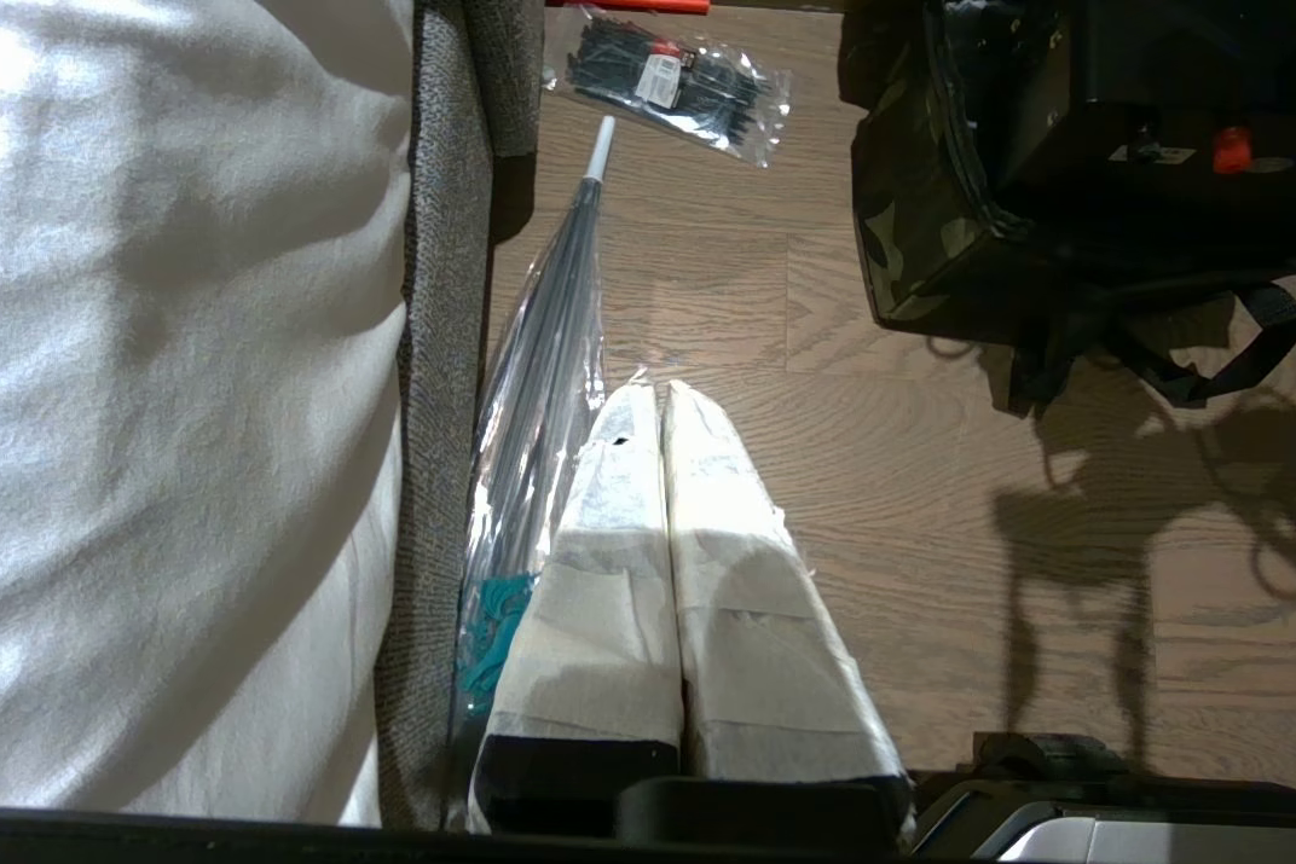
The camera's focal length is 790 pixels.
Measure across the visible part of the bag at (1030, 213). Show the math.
Actual size ≈ 44.4 cm
Opposite edges: (840, 59), (1244, 387)
Size in the image = √((1244 − 840)² + (387 − 59)²) = 520 px
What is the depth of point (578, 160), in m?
0.735
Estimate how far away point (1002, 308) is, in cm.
63.4
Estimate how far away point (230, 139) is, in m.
0.191
